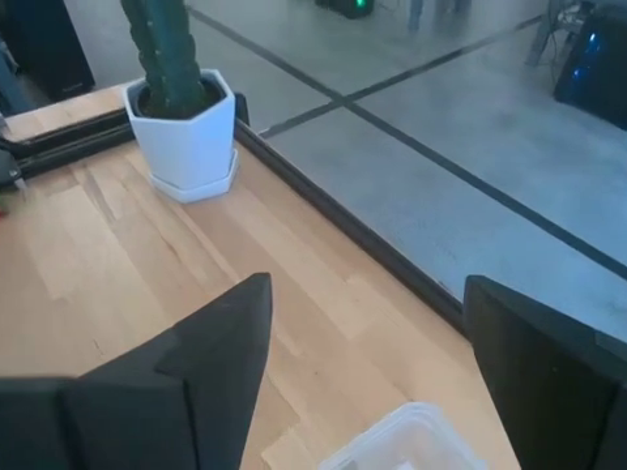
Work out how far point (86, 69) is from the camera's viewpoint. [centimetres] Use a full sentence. The z-distance from the camera to point (86, 69) is 239.5 cm.
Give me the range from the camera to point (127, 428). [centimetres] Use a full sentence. Seen from the camera, point (127, 428) lies at a depth of 4.9 cm.
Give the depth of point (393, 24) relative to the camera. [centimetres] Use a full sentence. The camera sees point (393, 24) at a depth of 323.5 cm.
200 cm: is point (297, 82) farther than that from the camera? Yes.
